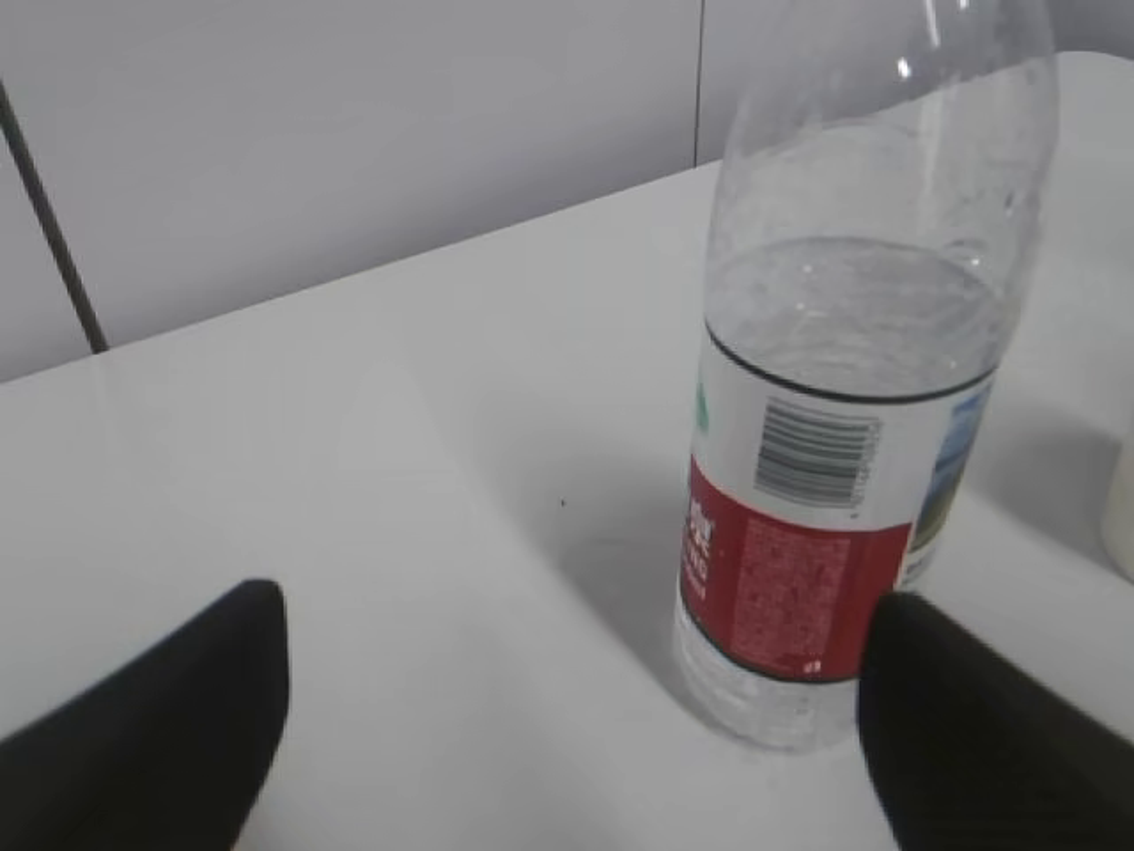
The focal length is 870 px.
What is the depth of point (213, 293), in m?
0.442
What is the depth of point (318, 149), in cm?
44.0
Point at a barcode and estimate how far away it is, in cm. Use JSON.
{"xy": [817, 452], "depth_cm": 17.5}
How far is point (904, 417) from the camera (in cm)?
16.9
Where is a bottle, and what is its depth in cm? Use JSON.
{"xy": [892, 142], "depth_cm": 16.1}
